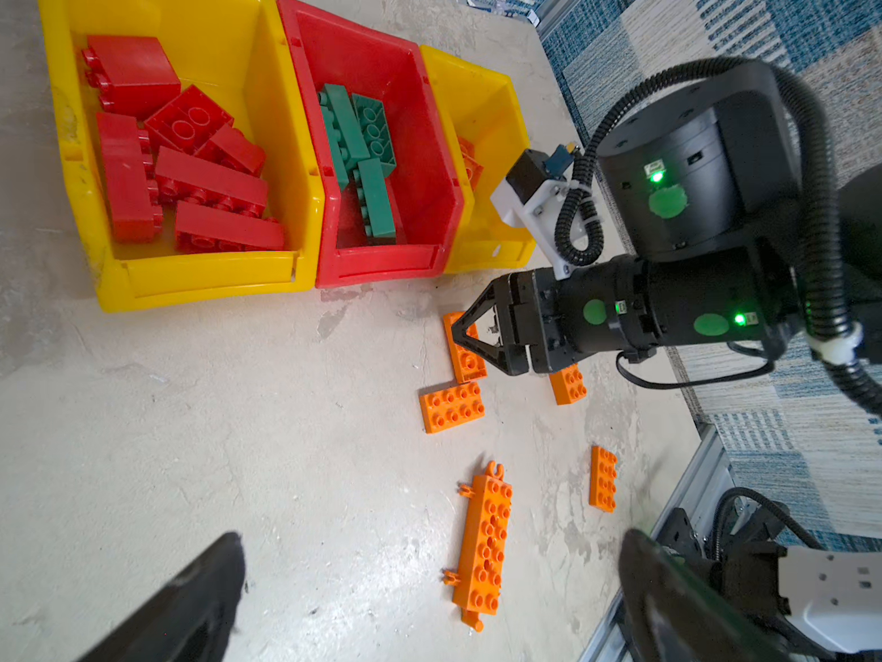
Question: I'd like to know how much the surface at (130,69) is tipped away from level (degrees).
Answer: 1

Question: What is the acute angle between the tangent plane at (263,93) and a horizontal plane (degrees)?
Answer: 86

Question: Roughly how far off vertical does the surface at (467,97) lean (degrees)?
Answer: 0

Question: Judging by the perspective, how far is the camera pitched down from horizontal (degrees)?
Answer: 51

